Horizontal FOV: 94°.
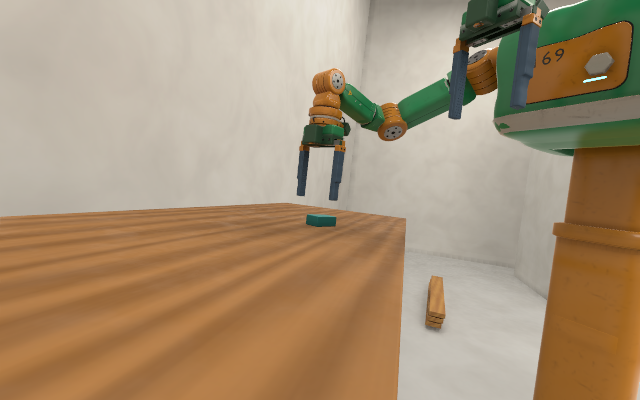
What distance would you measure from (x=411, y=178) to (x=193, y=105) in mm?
3900

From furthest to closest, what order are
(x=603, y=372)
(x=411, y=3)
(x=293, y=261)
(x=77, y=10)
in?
1. (x=411, y=3)
2. (x=77, y=10)
3. (x=603, y=372)
4. (x=293, y=261)

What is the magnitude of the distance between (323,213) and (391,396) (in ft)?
2.72

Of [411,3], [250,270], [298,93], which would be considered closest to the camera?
[250,270]

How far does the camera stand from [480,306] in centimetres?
252.7

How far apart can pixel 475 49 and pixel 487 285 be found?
3384 mm

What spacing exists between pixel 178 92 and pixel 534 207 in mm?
3823

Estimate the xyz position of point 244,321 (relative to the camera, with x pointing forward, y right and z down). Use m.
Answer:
(0.175, -0.044, 0.071)

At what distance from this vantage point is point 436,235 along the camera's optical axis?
15.017ft

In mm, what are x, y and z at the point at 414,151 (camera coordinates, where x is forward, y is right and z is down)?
(4654, 1471, -755)

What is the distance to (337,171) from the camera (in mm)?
588

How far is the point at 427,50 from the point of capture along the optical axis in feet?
15.04

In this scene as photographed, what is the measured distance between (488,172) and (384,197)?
153.2 centimetres

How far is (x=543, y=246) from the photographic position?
312.0cm

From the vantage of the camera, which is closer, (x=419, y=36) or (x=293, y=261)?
(x=293, y=261)

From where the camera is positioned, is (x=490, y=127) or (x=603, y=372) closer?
(x=603, y=372)

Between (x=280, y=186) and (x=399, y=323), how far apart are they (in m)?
2.15

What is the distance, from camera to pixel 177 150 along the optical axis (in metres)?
1.26

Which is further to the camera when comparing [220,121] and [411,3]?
[411,3]

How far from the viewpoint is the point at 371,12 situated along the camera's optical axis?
4.82 m

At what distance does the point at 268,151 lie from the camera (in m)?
2.05

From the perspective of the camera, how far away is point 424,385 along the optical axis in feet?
4.51

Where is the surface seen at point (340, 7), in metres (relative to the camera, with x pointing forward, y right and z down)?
(3.275, 0.224, -2.108)
